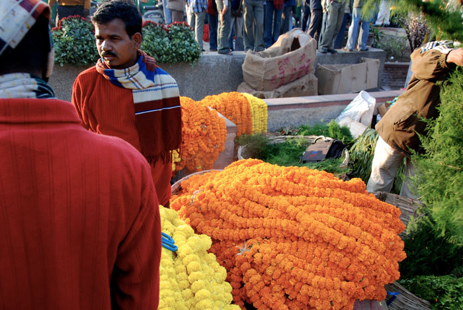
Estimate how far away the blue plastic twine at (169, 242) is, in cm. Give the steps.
Endpoints: (161, 231), (176, 252)
True span ≈ 11.6 cm
Span in pixels = √((176 - 161)² + (252 - 231)²) = 26 px
Focal length ≈ 340 px
Depth = focal length · true span / span in pixels = 340 · 11.6 / 26 = 151.7 cm
